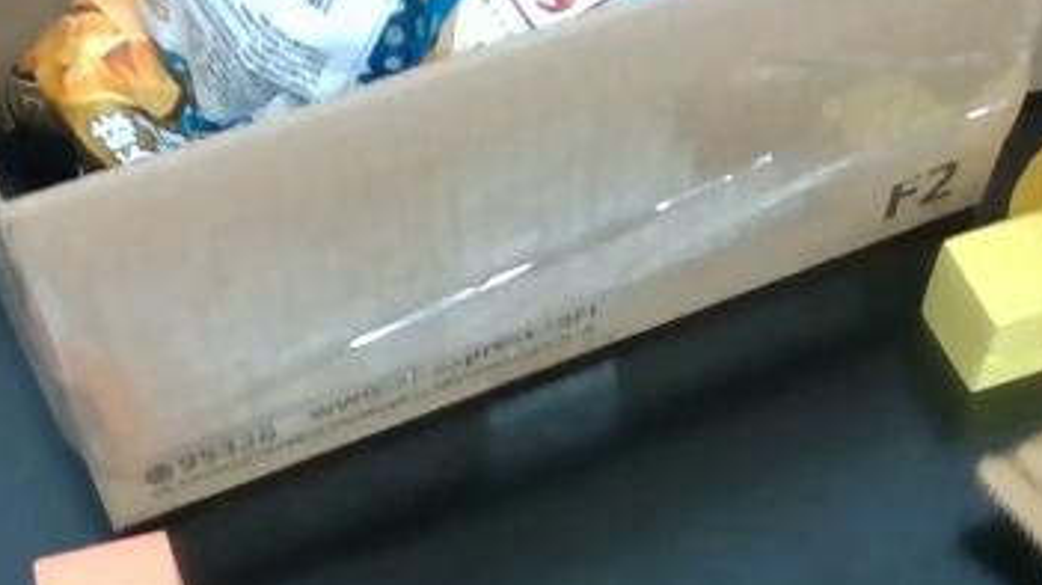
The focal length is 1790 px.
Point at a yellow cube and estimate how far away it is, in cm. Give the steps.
Pixel: (1013, 298)
Edge pixels: (986, 229), (1034, 373)
Span in the image = √((1034 − 986)² + (373 − 229)²) = 152 px
Real span ≈ 4.9 cm
Depth = focal length × real span / span in the image = 1790 × 4.9 / 152 = 57.7 cm
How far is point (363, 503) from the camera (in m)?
0.552
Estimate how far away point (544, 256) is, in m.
0.519
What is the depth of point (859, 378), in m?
0.580
